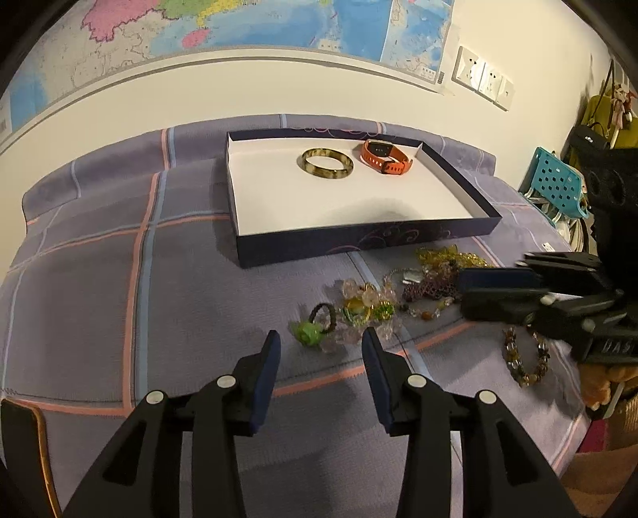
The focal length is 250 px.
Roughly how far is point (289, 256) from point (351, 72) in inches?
13.02

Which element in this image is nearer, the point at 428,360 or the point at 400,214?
the point at 428,360

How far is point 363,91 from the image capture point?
314 millimetres

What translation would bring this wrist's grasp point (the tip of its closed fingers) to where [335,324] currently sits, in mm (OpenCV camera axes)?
(10, -5, 14)

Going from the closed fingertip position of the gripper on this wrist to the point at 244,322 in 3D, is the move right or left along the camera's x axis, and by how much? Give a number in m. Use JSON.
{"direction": "left", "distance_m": 0.045}

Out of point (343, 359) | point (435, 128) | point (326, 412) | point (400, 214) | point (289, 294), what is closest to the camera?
point (326, 412)

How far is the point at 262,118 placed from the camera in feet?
0.96

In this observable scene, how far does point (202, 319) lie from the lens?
0.14 metres

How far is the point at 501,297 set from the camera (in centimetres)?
9.8

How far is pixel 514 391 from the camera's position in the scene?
12.5cm

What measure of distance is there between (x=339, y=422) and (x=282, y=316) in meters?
0.07

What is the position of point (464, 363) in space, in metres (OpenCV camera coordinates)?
(0.100, 0.062, 0.140)

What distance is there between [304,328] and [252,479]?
0.290 feet

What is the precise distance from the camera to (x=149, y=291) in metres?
0.14

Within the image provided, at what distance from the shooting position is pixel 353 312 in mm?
147

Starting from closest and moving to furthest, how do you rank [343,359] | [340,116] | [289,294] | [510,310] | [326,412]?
[510,310] → [326,412] → [343,359] → [289,294] → [340,116]

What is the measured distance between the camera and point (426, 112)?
1.216 ft

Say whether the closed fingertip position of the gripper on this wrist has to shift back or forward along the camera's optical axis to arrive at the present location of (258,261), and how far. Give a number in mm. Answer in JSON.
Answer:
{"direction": "forward", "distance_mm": 35}

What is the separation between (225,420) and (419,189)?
310mm

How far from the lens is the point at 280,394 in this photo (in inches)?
4.56

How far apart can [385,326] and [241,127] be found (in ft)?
1.03

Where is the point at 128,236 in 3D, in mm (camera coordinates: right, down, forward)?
(-167, -33, 164)

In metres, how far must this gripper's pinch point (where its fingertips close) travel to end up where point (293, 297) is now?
0.04

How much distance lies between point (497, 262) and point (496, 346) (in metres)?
0.12

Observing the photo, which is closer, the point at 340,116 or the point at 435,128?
the point at 340,116

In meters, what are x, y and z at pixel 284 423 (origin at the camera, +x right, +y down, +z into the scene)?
(-0.017, 0.075, 0.106)
